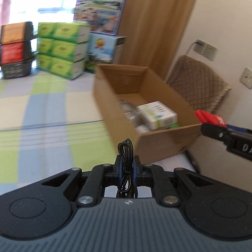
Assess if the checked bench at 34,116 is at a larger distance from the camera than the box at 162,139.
Yes
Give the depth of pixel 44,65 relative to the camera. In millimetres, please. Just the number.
571
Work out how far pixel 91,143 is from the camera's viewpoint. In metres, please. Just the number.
0.378
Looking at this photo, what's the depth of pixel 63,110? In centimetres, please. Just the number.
44.2
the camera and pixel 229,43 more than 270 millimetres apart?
Yes
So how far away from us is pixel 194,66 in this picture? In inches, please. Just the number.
30.1
